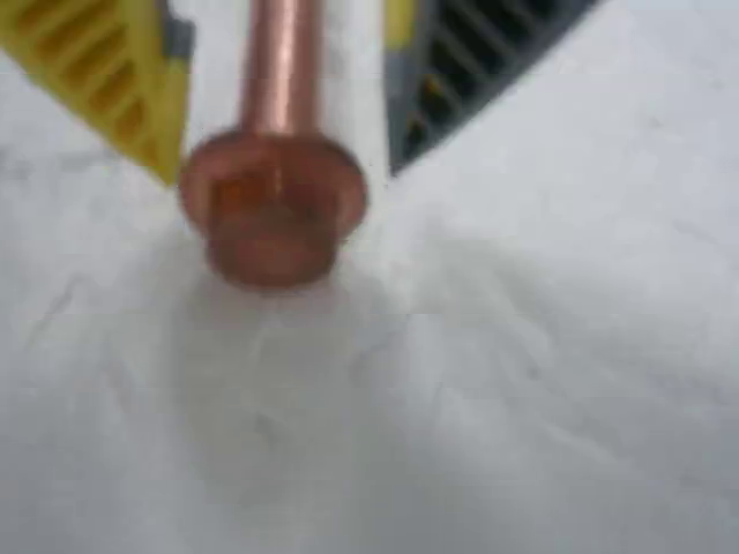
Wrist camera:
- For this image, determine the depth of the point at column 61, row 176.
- 12.7 centimetres
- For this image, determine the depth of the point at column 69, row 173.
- 12.6 centimetres
